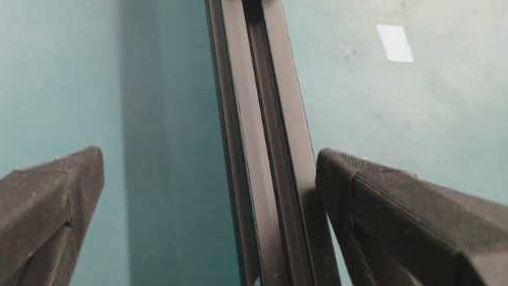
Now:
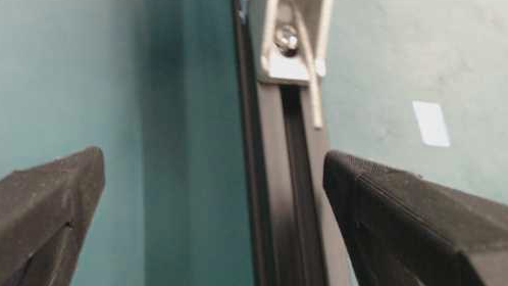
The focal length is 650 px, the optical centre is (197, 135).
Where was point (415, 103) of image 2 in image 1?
[379, 26]
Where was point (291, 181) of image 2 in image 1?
[256, 75]
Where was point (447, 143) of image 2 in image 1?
[411, 59]
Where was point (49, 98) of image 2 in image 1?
[30, 32]
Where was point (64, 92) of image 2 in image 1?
[44, 26]
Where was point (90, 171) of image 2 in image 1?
on the gripper
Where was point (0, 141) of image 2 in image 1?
out of view
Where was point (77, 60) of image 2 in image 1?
out of view
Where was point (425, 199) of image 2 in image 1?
on the gripper
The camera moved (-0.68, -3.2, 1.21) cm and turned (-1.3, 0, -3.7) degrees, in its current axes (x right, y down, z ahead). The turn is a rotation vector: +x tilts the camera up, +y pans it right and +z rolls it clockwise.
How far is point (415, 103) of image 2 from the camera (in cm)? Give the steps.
Same point in image 1: (379, 26)
Lens distortion: small
With the camera's turn undone = (379, 26) rotated by (1.3, 0, 3.7) degrees = (387, 23)
Shift in y = 23 - 103 = -80 px
Pixels from centre = 23 - 135 = -112 px
Depth = (focal length * move down - pixels from centre * move ahead) / shift = (650 * (-3.2) - (-112) * 1.21) / (-80) = (-2080 - (-135.52)) / (-80) = -1944.48 / (-80) = 24.3 cm
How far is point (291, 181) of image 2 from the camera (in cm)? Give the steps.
Same point in image 1: (256, 75)
Lens distortion: small
With the camera's turn undone = (256, 75) rotated by (1.3, 0, 3.7) degrees = (260, 64)
Shift in y = 64 - 181 = -117 px
Pixels from centre = 64 - 135 = -71 px
Depth = (focal length * move down - pixels from centre * move ahead) / shift = (650 * (-3.2) - (-71) * 1.21) / (-117) = (-2080 - (-85.91)) / (-117) = -1994.09 / (-117) = 17.0 cm
